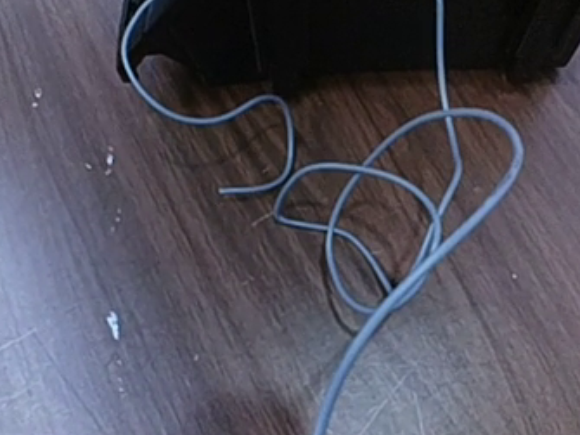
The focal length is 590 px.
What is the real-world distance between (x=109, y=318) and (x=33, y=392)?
3.7cm

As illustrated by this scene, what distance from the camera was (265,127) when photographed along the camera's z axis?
212mm

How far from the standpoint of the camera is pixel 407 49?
0.20 meters

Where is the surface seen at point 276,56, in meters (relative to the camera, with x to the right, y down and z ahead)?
(-0.005, -0.054, 0.192)

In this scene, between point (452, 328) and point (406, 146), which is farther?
point (406, 146)

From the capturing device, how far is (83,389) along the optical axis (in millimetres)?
179

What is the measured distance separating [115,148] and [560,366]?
6.89 inches

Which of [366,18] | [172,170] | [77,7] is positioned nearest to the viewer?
[366,18]

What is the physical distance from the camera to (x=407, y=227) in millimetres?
196

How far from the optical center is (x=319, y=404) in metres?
0.17

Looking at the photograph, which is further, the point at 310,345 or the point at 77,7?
the point at 77,7

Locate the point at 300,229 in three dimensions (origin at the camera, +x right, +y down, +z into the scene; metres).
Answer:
(0.003, 0.004, 0.197)

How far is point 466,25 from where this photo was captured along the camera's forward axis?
0.18 m

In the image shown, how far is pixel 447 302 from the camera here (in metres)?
0.19

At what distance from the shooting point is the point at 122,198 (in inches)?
8.02

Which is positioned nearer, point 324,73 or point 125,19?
point 125,19

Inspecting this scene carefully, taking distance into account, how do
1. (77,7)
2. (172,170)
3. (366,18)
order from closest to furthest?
(366,18) → (172,170) → (77,7)

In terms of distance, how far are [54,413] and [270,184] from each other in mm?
107

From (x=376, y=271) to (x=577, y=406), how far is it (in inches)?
3.23

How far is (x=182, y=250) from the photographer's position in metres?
0.20

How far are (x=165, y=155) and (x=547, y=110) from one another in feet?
0.48

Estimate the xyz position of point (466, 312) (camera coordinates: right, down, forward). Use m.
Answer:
(0.058, 0.031, 0.184)
